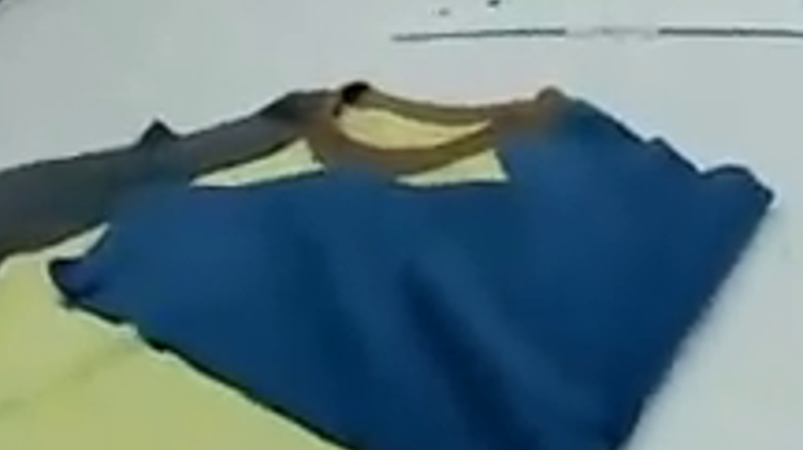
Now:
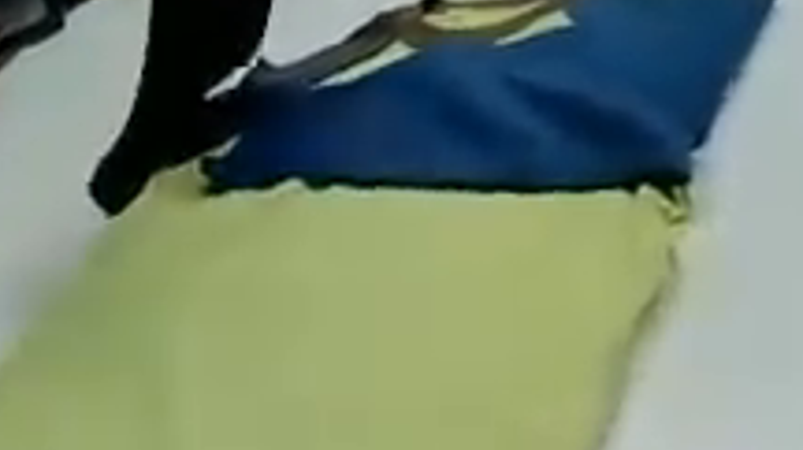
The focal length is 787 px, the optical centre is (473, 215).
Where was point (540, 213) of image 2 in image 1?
out of view
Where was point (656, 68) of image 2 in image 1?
[585, 290]
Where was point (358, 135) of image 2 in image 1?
[219, 280]
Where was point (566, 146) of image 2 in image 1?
[438, 402]
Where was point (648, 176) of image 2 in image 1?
out of view
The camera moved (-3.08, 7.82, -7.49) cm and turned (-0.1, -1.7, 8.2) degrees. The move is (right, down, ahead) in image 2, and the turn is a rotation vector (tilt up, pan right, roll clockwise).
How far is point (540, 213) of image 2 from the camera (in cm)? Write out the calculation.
Match in image 1: out of view, so can't triangulate
Depth ~ 27.5 cm
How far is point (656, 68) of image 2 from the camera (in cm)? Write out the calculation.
Match in image 1: (585, 290)
Lens distortion: small
Without the rotation = (585, 290) rotated by (0.1, 1.7, -8.2) degrees = (618, 270)
Disparity in y = 270 - 68 = 202 px
Pixels from centre = 270 - 215 = 55 px
Depth = (focal length * move down - pixels from centre * move ahead) / disparity = (787 * 7.82 - 55 * (-7.49)) / 202 = (6154.34 - (-411.95)) / 202 = 6566.29 / 202 = 32.5 cm
